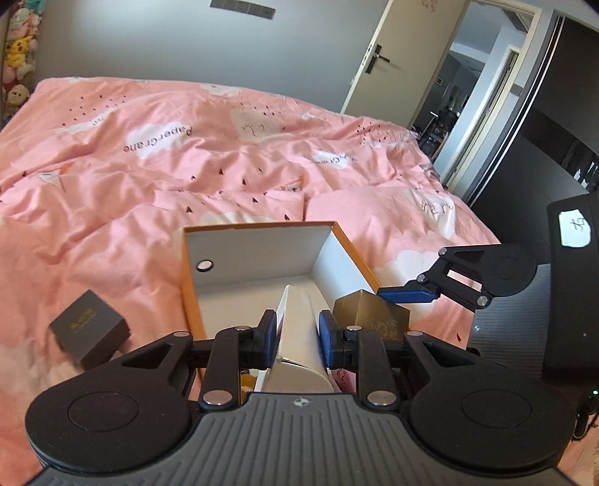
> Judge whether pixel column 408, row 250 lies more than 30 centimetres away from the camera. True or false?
true
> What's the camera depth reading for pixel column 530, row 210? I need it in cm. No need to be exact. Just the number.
142
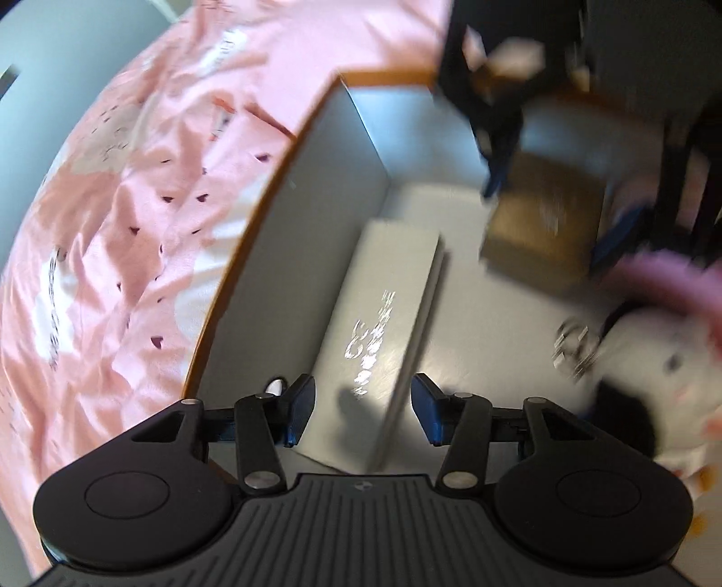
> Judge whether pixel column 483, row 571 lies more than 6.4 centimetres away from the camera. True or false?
false
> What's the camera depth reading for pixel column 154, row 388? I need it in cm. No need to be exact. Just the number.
20
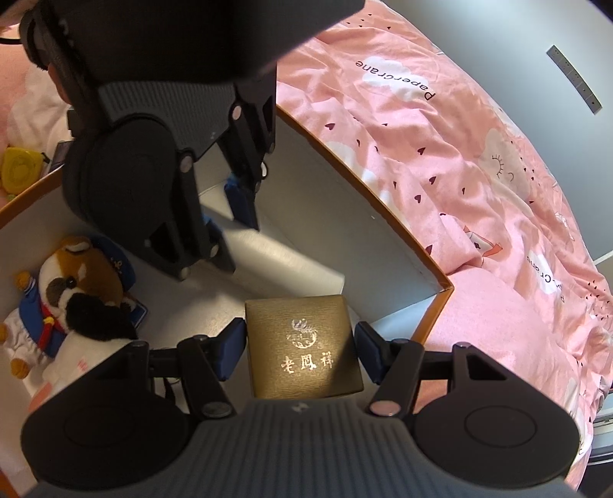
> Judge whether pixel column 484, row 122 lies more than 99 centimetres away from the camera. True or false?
false
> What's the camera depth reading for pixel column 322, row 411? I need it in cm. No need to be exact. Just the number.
5
